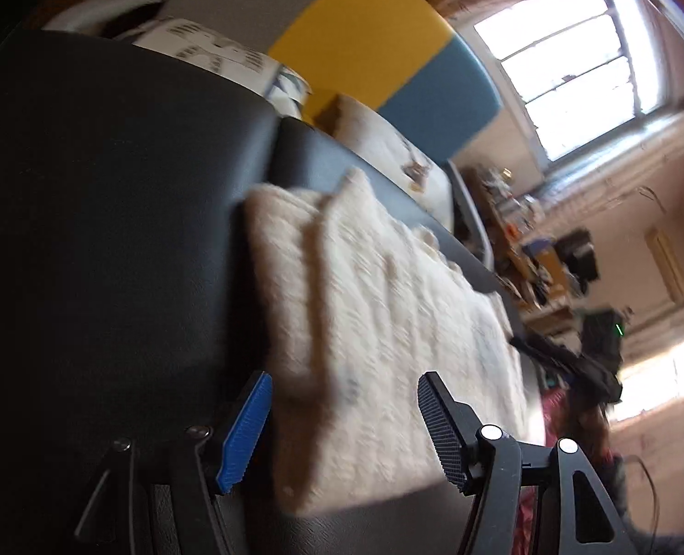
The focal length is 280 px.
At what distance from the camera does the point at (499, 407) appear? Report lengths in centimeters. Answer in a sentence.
The point at (499, 407) is at a depth of 29.3 centimeters.
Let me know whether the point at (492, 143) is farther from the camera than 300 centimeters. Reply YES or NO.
NO
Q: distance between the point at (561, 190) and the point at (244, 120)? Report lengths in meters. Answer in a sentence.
The straight-line distance between the point at (561, 190) and the point at (244, 120) is 1.770 meters.
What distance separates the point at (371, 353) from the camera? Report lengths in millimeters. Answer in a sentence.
The distance between the lens and the point at (371, 353) is 168 millimeters.
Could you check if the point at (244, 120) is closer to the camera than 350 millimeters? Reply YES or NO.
YES
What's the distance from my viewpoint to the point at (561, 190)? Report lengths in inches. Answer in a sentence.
The point at (561, 190) sits 49.7 inches from the camera.
